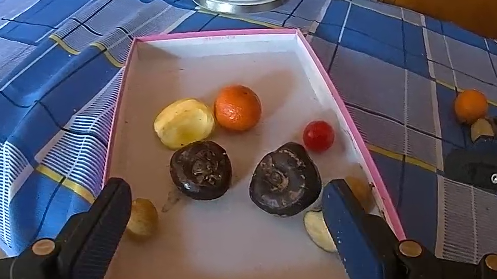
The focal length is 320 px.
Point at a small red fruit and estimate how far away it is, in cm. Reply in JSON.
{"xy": [319, 136], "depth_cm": 24.5}
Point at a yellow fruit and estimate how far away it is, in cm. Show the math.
Position in the image: (186, 122)
Edge pixels: (156, 132), (212, 112)
Size in pixels = sqrt((212 - 156)**2 + (132 - 112)**2) = 59 px
Real size ~ 4.8 cm
Distance = focal length * real size / size in pixels = 320 * 4.8 / 59 = 26.0 cm
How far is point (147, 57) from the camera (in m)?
0.349
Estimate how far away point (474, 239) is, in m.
0.184
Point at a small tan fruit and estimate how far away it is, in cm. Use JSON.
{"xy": [143, 225], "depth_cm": 18.5}
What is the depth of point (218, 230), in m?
0.205
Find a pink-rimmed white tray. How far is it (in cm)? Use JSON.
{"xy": [226, 275], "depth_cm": 18.0}
